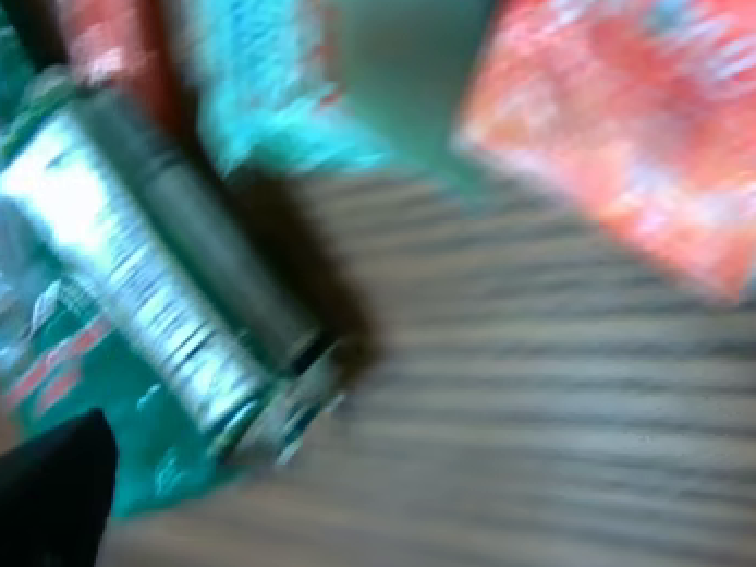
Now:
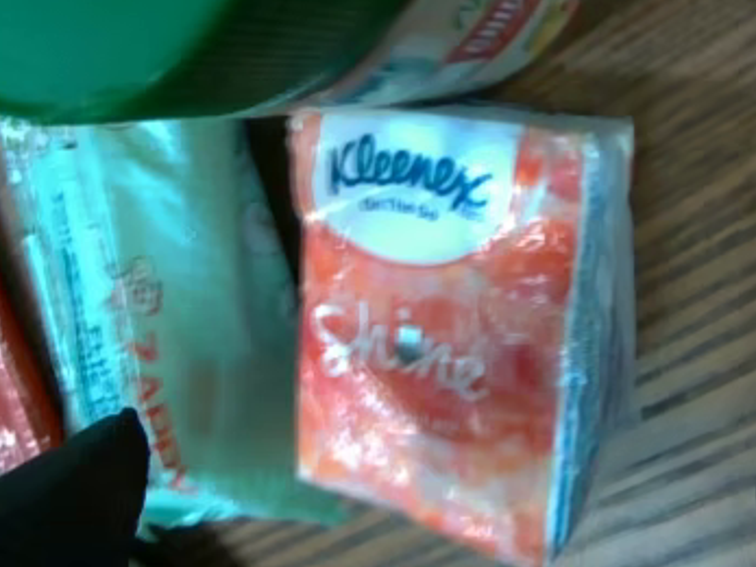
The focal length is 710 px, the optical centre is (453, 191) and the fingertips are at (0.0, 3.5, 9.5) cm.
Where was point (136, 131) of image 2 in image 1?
out of view
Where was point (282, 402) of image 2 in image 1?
[462, 48]
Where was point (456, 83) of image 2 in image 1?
out of view
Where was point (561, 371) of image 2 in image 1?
out of view
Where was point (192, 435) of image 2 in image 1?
[358, 52]
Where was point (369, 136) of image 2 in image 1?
out of view
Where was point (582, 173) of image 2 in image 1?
out of view
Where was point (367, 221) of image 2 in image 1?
out of view
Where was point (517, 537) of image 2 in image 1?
[720, 262]
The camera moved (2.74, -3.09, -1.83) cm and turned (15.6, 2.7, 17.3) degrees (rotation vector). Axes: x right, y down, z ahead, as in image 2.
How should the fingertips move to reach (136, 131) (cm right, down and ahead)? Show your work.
Same point in image 1: out of view, so can't triangulate
Depth by eye ≈ 13.6 cm
Right of the camera = (x - centre x) * depth / focal length = (136 - 453) * 13.6 / 710 = -6.1 cm
Down from the camera = (y - centre y) * depth / focal length = (131 - 191) * 13.6 / 710 = -1.1 cm
From the fingertips = (right, down, depth) - fingertips = (-6.1, -1.1, 13.6) - (0.0, 3.5, 9.5) = (-6.1, -4.6, 4.1) cm
Between the fingers? no
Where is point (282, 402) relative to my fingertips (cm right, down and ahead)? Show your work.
Same point in image 1: (462, 48)
Lens distortion: small
Corrected for the turn = (462, 48) rotated by (-15.6, -2.7, -17.3) degrees = (416, 249)
Disparity in y = 249 - 402 = -153 px
Pixels from centre = 249 - 191 = 58 px
Depth = (focal length * move down - pixels from centre * move ahead) / disparity = (710 * (-3.09) - 58 * (-1.83)) / (-153) = (-2193.9 - (-106.14)) / (-153) = -2087.76 / (-153) = 13.6 cm
Right of the camera = (x - centre x) * depth / focal length = (282 - 453) * 13.6 / 710 = -3.3 cm
Down from the camera = (y - centre y) * depth / focal length = (402 - 191) * 13.6 / 710 = 4.0 cm
From the fingertips = (right, down, depth) - fingertips = (-3.3, 4.0, 13.6) - (0.0, 3.5, 9.5) = (-3.3, 0.5, 4.1) cm
Between the fingers? no
